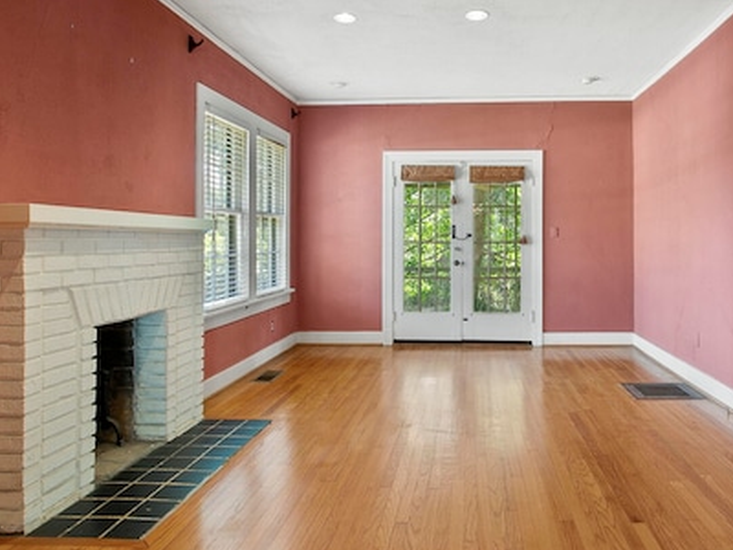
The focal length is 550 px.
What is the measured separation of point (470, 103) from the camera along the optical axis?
5.75m

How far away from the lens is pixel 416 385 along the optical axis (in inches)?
173

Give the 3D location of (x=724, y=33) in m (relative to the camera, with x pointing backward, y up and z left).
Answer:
(-3.35, 1.63, -2.42)

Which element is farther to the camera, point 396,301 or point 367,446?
point 396,301

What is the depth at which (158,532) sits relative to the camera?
2386mm

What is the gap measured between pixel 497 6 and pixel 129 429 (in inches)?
133

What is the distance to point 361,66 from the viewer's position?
189 inches

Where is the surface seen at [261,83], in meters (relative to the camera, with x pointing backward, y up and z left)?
(-5.17, 1.75, 0.93)

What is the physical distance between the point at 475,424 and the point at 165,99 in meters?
2.83

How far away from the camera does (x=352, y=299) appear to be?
614 centimetres

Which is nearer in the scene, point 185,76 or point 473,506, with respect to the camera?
point 473,506

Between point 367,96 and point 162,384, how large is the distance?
3666 millimetres

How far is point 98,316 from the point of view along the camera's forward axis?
109 inches

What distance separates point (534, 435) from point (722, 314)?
1648 mm

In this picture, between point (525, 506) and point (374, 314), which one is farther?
point (374, 314)

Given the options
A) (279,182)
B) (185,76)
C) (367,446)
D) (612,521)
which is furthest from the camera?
(279,182)

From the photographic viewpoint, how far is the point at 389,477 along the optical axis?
2749mm

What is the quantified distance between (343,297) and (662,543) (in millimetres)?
4434

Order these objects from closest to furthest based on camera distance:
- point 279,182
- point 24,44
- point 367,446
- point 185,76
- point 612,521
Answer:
point 612,521
point 24,44
point 367,446
point 185,76
point 279,182

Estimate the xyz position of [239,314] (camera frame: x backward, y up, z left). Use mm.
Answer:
(-4750, -307, 997)

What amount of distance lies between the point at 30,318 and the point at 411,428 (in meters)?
2.03

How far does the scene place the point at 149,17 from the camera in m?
3.49

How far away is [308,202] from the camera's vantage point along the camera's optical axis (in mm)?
6170
